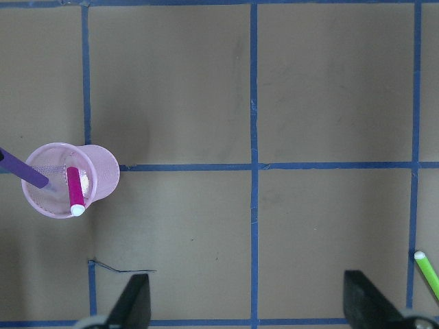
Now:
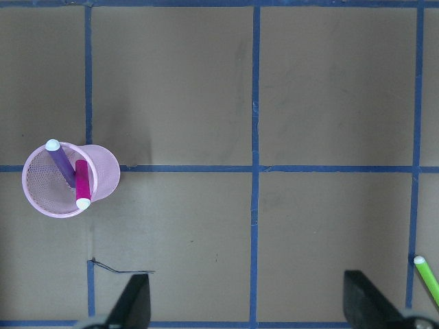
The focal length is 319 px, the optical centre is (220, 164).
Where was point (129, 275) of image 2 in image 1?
[129, 274]
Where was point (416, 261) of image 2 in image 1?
[416, 256]
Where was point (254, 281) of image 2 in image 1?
[255, 278]
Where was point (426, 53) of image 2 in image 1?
[424, 48]
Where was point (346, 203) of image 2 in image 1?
[346, 200]
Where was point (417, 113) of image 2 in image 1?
[416, 108]
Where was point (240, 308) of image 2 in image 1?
[241, 306]
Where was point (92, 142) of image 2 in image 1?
[92, 142]
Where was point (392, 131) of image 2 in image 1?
[390, 127]
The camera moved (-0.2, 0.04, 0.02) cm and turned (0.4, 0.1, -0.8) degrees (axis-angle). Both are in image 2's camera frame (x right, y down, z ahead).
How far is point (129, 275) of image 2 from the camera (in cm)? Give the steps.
Match in image 1: (129, 274)
Lens distortion: small
Corrected for the turn = (129, 274) rotated by (-0.4, -0.1, 0.8) degrees = (127, 275)
Shift in x = 127 - 129 = -2 px, too small to triangulate
Depth ≈ 48.3 cm
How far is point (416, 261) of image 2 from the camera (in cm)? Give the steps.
Match in image 1: (416, 256)
Lens distortion: small
Corrected for the turn = (416, 256) rotated by (-0.4, -0.1, 0.8) degrees = (414, 261)
Shift in x = 414 - 416 = -2 px, too small to triangulate
Depth ≈ 47.1 cm
